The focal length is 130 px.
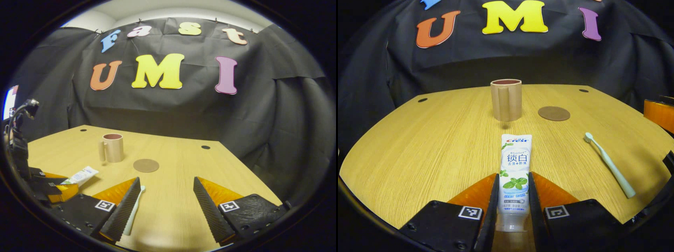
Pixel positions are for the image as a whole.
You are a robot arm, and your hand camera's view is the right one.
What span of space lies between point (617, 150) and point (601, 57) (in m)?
0.689

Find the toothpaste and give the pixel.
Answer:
(514, 173)

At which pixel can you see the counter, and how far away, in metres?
(427, 145), 0.230 metres

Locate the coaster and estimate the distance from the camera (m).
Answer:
[554, 113], 0.323 m

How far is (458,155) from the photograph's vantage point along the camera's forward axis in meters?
0.206

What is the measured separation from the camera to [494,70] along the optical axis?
1.886ft

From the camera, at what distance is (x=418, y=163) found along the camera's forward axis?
18.4 centimetres

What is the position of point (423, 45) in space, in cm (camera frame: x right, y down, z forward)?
(-46.6, -49.7, 45.1)

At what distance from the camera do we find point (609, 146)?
19.1cm

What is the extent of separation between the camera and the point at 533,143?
0.225 meters

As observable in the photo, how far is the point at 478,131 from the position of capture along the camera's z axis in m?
0.269

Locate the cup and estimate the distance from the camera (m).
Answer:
(506, 99), 0.241 m

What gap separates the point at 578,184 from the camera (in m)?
0.140

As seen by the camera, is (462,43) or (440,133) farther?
(462,43)

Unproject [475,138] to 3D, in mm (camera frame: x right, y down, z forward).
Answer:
(-62, 27, 249)

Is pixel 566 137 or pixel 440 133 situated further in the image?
pixel 440 133

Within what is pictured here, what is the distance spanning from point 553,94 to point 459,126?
0.370 metres

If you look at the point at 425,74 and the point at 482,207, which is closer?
the point at 482,207

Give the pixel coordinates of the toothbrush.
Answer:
(610,164)

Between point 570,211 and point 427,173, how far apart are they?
204 mm

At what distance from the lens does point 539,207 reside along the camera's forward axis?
0.075 metres

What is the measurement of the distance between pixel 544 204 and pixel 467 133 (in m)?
0.222
